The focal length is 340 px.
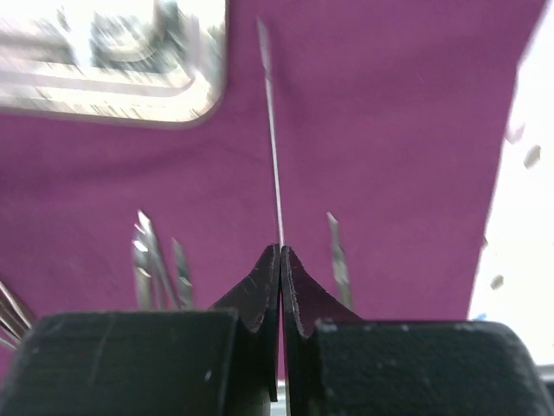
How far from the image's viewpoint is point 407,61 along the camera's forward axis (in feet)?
0.644

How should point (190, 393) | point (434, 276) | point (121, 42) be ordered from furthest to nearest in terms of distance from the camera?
1. point (434, 276)
2. point (121, 42)
3. point (190, 393)

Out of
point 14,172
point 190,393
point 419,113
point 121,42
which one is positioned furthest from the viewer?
point 14,172

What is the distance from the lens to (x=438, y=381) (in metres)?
0.030

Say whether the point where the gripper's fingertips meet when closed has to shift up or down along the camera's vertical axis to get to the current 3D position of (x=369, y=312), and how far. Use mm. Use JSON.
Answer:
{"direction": "down", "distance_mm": 73}

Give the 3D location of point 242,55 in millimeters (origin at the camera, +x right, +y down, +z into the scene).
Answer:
(-24, -91, 195)

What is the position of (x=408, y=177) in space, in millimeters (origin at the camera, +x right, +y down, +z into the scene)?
(86, -25, 237)

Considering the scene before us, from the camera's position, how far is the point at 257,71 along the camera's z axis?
0.655ft

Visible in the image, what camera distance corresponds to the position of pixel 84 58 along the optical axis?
19.5 cm

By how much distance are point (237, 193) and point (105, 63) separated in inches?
4.44

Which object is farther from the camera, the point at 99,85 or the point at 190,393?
the point at 99,85

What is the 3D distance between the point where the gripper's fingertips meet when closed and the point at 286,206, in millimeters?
104

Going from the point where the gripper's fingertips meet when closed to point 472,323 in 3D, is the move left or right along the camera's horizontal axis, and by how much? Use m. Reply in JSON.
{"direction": "right", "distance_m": 0.020}

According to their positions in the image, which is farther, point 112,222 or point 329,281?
point 329,281

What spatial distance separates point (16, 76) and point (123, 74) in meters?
0.065

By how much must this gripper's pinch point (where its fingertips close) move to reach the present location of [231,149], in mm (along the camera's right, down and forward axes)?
(-33, -60, 76)

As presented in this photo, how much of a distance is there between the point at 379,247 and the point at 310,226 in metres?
0.060

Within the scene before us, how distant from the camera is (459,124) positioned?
0.217 metres

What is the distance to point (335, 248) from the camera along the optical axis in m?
0.271

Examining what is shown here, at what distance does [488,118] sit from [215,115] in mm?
173

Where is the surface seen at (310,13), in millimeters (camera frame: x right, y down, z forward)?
(14, -108, 184)

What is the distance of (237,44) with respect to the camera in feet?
0.629

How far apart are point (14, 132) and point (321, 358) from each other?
0.268 m

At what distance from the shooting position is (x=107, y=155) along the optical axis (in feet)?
0.750

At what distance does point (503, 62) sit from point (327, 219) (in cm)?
14.6

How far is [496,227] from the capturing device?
0.262 metres
